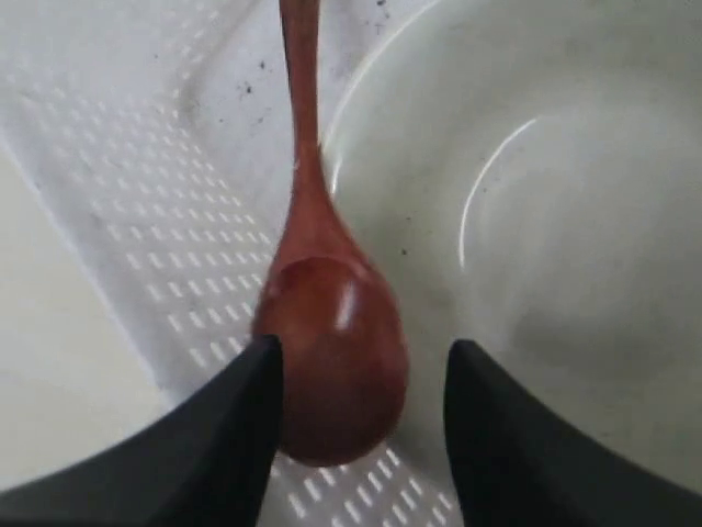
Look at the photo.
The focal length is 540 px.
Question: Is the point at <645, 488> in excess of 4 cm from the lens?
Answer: yes

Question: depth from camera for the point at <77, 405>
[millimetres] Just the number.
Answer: 241

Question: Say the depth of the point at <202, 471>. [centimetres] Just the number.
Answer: 6.6

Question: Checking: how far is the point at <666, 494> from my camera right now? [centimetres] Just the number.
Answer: 6.3

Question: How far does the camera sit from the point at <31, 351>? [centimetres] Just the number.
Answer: 25.2

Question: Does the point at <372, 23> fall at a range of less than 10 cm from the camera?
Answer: no

